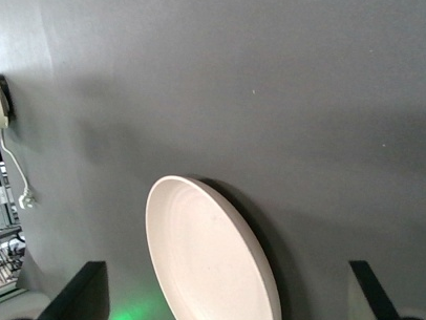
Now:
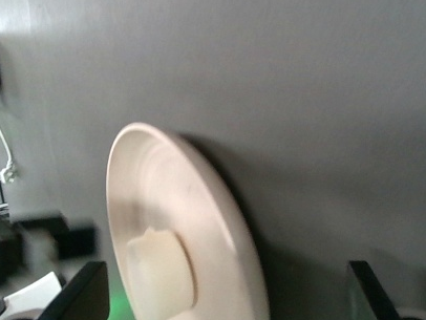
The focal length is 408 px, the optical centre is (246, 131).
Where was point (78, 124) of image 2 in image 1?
[105, 161]
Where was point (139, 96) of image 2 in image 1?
[165, 146]
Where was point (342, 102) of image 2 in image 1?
[317, 165]
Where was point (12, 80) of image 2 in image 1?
[29, 117]
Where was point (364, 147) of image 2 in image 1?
[333, 194]
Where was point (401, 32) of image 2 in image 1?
[348, 128]
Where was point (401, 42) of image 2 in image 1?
[349, 134]
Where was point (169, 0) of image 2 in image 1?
[189, 81]
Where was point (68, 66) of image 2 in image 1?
[95, 115]
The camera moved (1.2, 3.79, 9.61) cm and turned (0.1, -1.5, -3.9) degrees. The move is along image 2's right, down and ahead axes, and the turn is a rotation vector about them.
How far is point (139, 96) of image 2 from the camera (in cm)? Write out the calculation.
In image 1: (165, 146)
Lens distortion: small
Corrected for the turn = (165, 146) rotated by (-0.1, 1.5, 3.9) degrees = (175, 141)
Parallax in y = 141 - 96 = 45 px
Pixels from centre = 141 - 131 = 10 px
Depth = (focal length * move down - pixels from centre * move ahead) / parallax = (408 * 3.79 - 10 * 9.61) / 45 = (1546.32 - 96.1) / 45 = 1450.22 / 45 = 32.2 cm
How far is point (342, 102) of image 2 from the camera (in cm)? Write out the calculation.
In image 1: (317, 165)
Lens distortion: small
Corrected for the turn = (317, 165) rotated by (-0.1, 1.5, 3.9) degrees = (326, 171)
Parallax in y = 171 - 102 = 69 px
Pixels from centre = 171 - 131 = 40 px
Depth = (focal length * move down - pixels from centre * move ahead) / parallax = (408 * 3.79 - 40 * 9.61) / 69 = (1546.32 - 384.4) / 69 = 1161.92 / 69 = 16.8 cm
